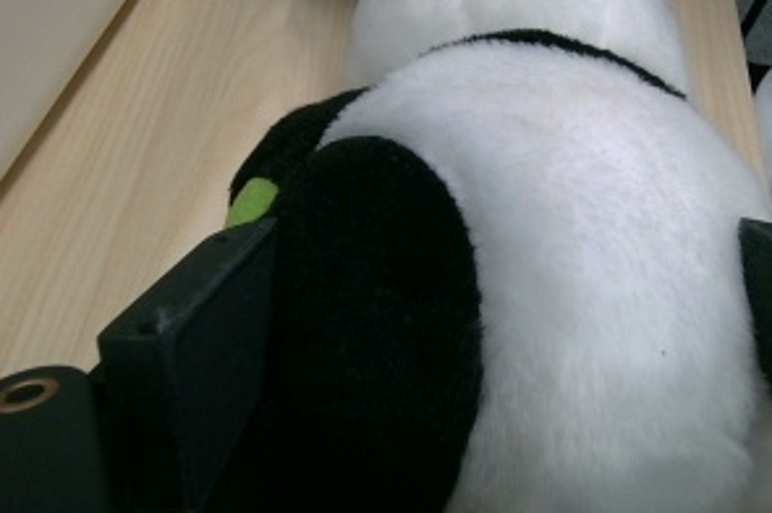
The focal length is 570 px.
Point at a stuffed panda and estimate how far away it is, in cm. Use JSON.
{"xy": [514, 383], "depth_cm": 7.9}
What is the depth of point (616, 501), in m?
0.075
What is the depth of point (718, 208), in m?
0.092
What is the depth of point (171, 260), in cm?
24.7
